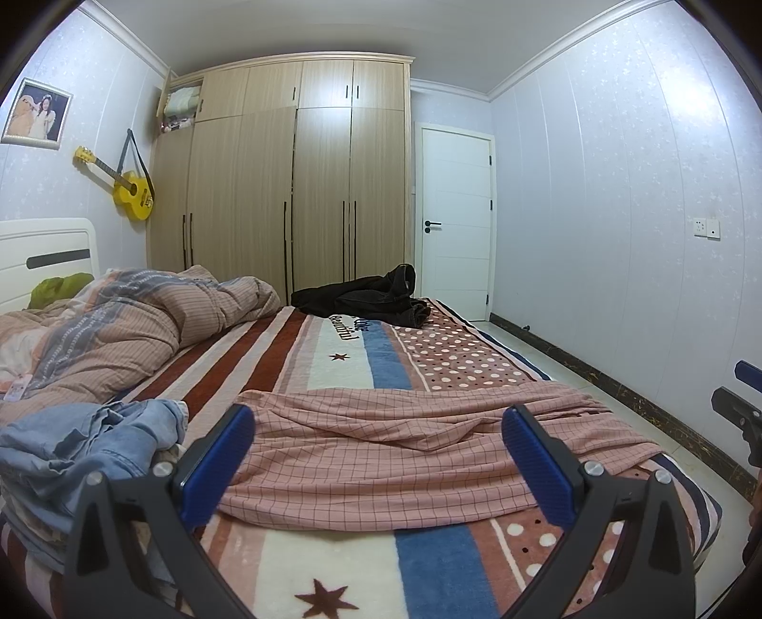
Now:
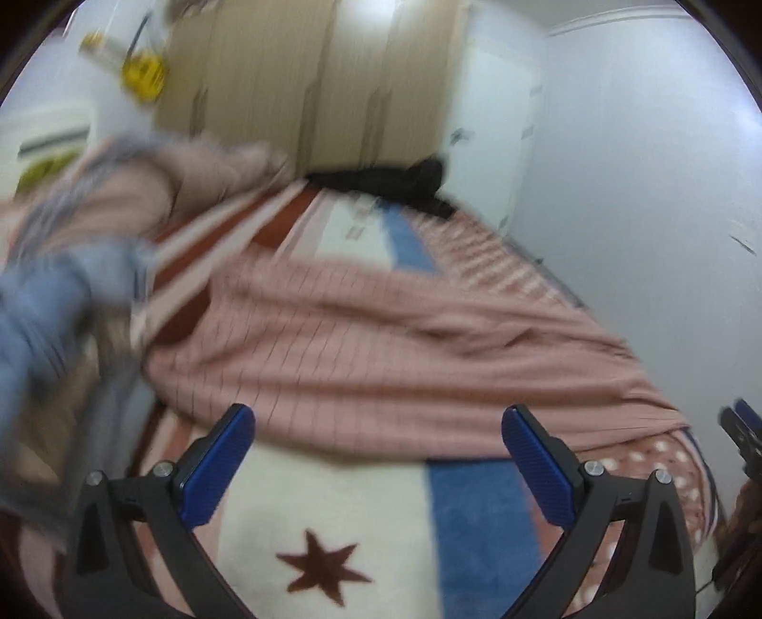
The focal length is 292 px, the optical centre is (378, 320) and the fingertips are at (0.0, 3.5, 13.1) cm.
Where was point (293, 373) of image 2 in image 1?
[298, 482]
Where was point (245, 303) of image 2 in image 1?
[257, 436]
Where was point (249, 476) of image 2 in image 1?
[274, 550]
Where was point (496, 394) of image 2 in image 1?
[450, 480]
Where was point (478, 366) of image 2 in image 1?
[436, 460]
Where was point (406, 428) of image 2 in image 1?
[380, 511]
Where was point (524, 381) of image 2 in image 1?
[474, 465]
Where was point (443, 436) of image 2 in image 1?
[408, 514]
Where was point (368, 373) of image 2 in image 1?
[352, 477]
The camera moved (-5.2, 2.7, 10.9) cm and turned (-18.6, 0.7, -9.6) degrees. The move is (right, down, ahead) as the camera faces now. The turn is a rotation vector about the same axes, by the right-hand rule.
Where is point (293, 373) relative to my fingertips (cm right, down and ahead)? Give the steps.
Same point in image 1: (298, 482)
Lens distortion: too large to triangulate
Estimated depth: about 23.4 cm
Right of the camera: about -7.1 cm
Down from the camera: about 4.5 cm
From the fingertips = (right, down, depth) - fingertips = (-7.1, 4.5, 23.4) - (0.0, 3.5, 13.1) = (-7.1, 1.0, 10.3) cm
Between the fingers? no
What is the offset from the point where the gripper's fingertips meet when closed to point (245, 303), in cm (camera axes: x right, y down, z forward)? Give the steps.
Same point in image 1: (257, 436)
Lens distortion: too large to triangulate
Estimated depth: about 31.3 cm
Right of the camera: about -15.3 cm
Down from the camera: about -1.9 cm
From the fingertips = (right, down, depth) - fingertips = (-15.3, -1.9, 31.3) - (0.0, 3.5, 13.1) = (-15.3, -5.4, 18.2) cm
Between the fingers? no
